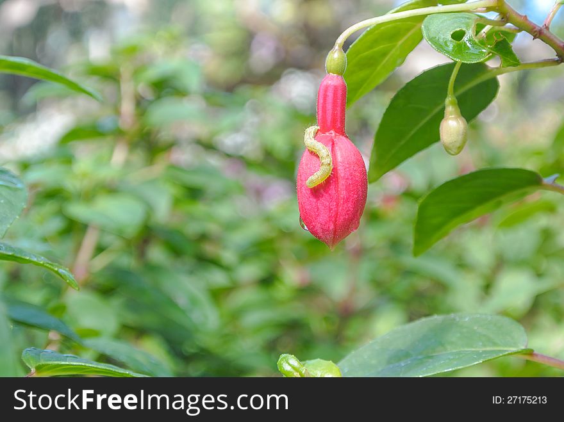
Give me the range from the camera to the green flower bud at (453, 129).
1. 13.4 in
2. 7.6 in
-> 2
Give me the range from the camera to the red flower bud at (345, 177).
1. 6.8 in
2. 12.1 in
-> 1
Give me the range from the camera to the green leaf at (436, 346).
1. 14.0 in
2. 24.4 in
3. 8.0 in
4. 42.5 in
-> 3
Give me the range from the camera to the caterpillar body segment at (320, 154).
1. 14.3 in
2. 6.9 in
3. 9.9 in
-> 2
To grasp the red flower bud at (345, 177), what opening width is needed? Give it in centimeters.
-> 1.2 cm
